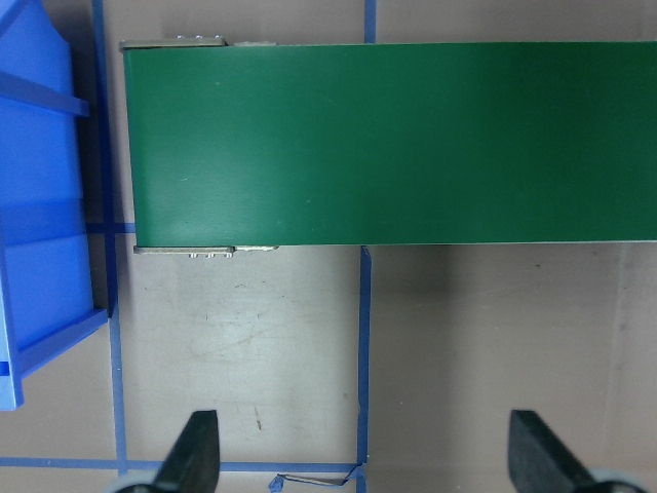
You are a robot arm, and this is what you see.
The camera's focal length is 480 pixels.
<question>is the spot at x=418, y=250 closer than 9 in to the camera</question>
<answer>No</answer>
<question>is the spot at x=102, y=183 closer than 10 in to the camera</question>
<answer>No</answer>
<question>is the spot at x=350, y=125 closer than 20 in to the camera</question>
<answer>Yes</answer>
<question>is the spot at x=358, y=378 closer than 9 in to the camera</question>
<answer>No</answer>
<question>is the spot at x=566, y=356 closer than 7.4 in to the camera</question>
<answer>No</answer>
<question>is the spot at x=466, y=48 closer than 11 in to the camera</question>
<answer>No</answer>
